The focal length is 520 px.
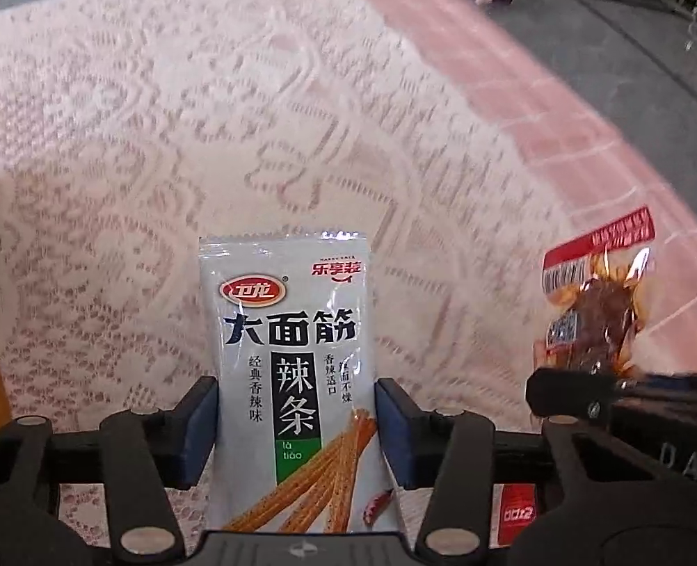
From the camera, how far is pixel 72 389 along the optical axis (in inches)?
7.54

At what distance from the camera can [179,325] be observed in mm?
220

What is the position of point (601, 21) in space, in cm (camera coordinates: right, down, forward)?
(105.5, -104.5, 174.2)

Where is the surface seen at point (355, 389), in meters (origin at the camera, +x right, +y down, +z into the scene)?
(0.002, 0.032, 0.154)

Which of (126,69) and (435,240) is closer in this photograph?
(435,240)

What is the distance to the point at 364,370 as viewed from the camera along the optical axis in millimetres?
158

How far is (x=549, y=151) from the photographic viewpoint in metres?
0.355

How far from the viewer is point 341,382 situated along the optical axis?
0.154 m

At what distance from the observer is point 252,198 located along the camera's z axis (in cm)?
27.1

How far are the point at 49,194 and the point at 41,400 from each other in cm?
12.1

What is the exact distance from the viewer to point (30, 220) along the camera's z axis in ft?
0.772

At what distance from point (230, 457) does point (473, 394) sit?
127 millimetres

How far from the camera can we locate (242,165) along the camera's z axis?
28.5 cm

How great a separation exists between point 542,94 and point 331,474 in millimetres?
388

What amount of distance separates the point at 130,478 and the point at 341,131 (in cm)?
27.7

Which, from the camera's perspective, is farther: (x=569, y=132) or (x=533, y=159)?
(x=569, y=132)

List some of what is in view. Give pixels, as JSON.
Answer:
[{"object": "lace-covered counter", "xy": [160, 136]}]

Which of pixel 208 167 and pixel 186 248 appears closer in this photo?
pixel 186 248
